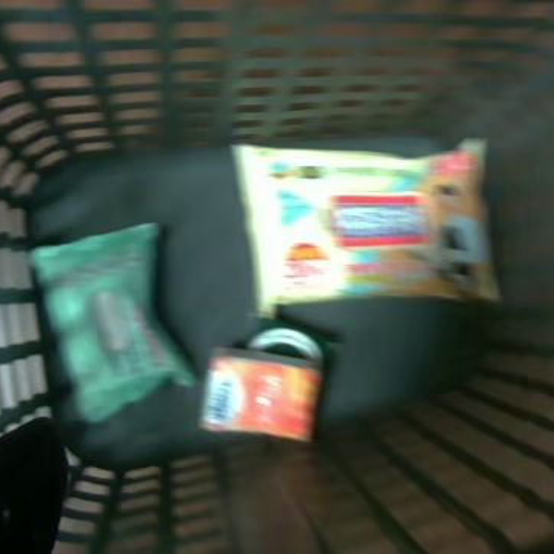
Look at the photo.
Q1. Reading the camera's view from left to right, is the gripper reached after the green packet located at (120, 354)?
A: yes B: no
A1. A

Q2. Were the green packet located at (120, 354) dragged directly away from the gripper, would it drift right or left in this view?
A: right B: left
A2. B

Q3. If the basket located at (3, 93) were pushed a little toward the left edge of the frame, would it get farther from the centre?
A: yes B: no
A3. A

